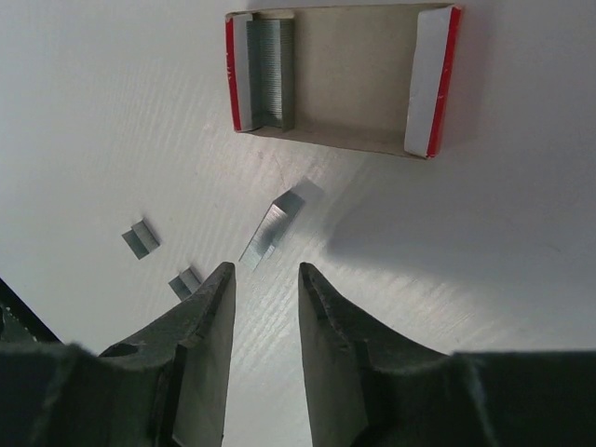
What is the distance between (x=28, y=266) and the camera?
0.313 metres

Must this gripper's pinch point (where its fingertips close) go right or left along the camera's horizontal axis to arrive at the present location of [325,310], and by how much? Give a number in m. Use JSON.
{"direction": "right", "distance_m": 0.019}

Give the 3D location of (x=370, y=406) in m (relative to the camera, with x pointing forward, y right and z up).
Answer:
(0.051, 0.009, -0.023)

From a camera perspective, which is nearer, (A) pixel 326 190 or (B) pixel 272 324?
(A) pixel 326 190

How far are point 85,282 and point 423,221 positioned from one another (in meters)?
0.242

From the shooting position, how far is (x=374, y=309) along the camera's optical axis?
155 mm

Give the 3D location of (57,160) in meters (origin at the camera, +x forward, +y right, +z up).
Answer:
(0.223, -0.140, 0.037)

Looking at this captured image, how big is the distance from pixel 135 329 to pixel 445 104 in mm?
237

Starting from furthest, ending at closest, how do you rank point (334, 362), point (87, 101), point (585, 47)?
point (87, 101) → point (585, 47) → point (334, 362)

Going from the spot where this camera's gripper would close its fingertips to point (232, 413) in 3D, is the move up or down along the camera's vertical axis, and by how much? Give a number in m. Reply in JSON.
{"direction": "down", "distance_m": 0.100}

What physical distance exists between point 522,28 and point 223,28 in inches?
3.52

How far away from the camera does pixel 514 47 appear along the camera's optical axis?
0.100 metres

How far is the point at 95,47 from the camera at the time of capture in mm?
169

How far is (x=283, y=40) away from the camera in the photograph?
0.121 m

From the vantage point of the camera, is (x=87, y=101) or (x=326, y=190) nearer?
(x=326, y=190)

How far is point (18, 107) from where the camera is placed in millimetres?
221

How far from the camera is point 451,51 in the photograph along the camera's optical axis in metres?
0.098

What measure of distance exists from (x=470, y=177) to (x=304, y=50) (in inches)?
2.47

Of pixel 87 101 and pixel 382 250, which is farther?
pixel 87 101

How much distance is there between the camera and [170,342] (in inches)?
2.97

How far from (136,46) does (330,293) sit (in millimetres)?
127

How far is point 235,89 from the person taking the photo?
0.429ft

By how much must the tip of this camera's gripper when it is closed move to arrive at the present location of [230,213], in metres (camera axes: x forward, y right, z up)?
(0.023, -0.017, 0.021)

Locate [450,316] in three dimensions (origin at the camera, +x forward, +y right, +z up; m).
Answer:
(0.141, 0.052, -0.032)

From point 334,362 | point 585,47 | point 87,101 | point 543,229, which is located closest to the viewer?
point 334,362

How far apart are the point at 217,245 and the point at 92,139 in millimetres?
87

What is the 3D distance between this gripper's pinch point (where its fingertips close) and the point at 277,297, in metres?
0.035
